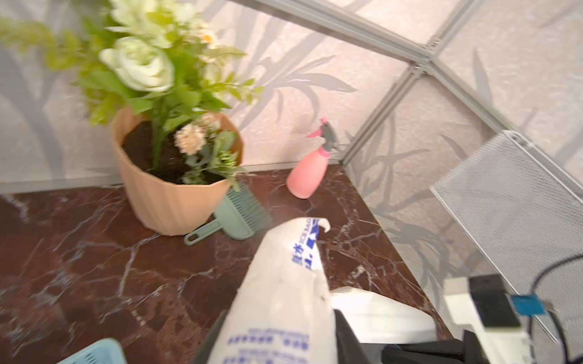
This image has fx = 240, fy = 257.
Input: Not the pixel distance, the real one: how far is the spot at pixel (30,234) from the spot at pixel (201,30)?
a: 587mm b: 402mm c: 276mm d: 856mm
Output: b
Input: How far into the scene is the spot at pixel (33,167), counting from the camera?
a: 260mm b: 399mm
Output: b
Input: How do the spot at pixel (456,194) and the spot at pixel (30,234) compare, which is closer to the camera?
a: the spot at pixel (30,234) b: the spot at pixel (456,194)
Output: a
Input: For this image, determine the depth of the spot at pixel (201,30).
a: 174mm b: 270mm
Output: b
Input: What depth would a depth sensor at the camera report for the spot at pixel (182,206)?
a: 972mm b: 358mm c: 1601mm d: 590mm
Output: b
